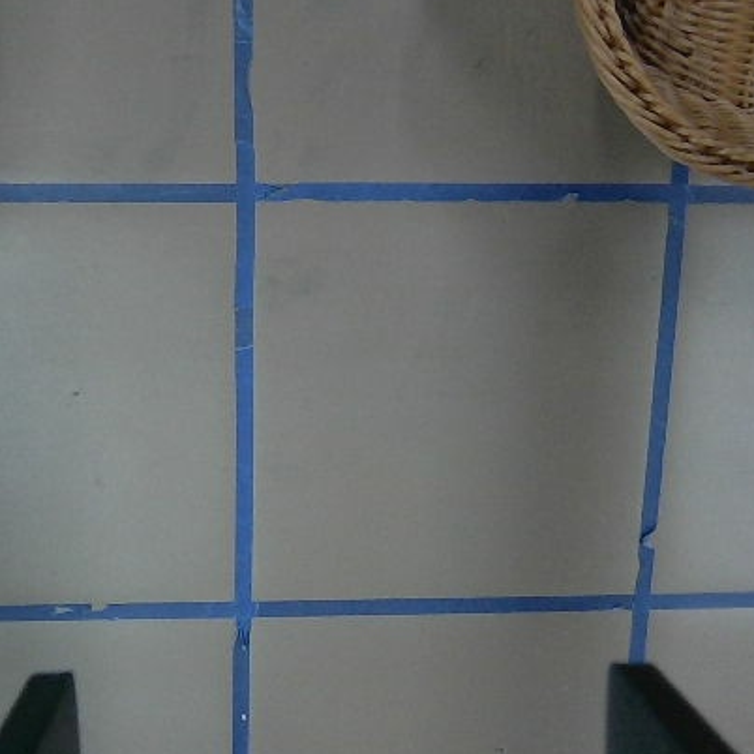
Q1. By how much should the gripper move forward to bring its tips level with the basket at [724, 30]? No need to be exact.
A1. Roughly 0.31 metres.

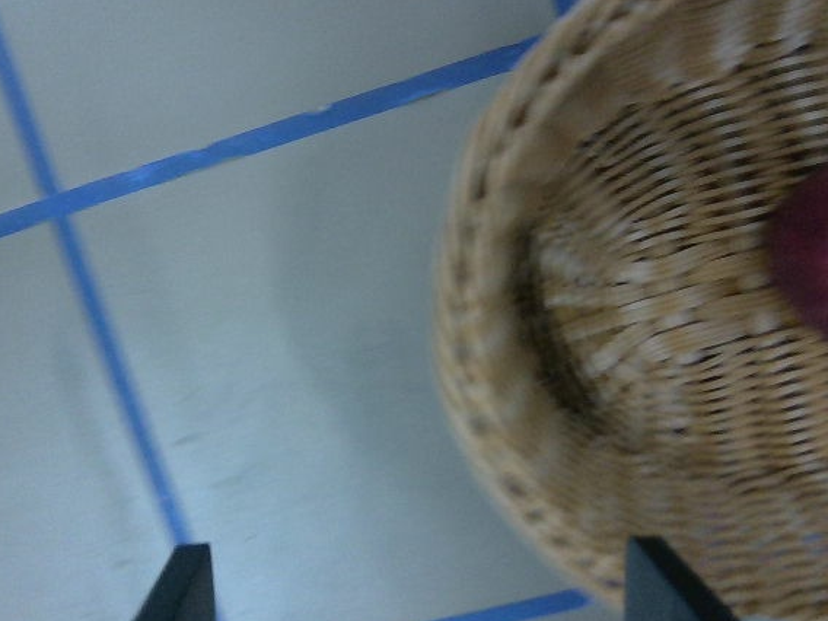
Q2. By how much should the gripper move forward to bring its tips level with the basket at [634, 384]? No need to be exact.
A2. Roughly 0.12 metres.

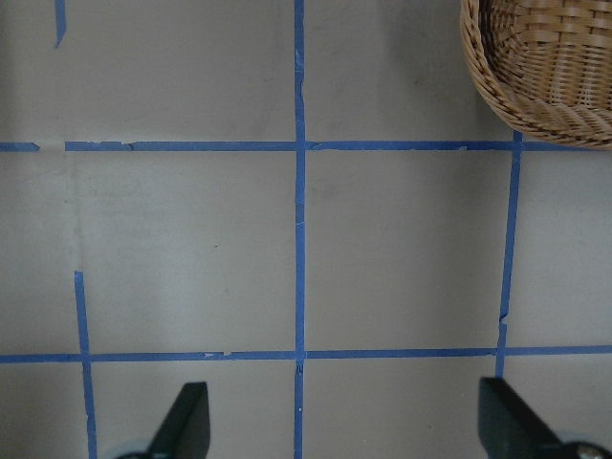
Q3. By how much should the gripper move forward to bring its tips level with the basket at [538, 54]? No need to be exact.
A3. Roughly 0.32 metres.

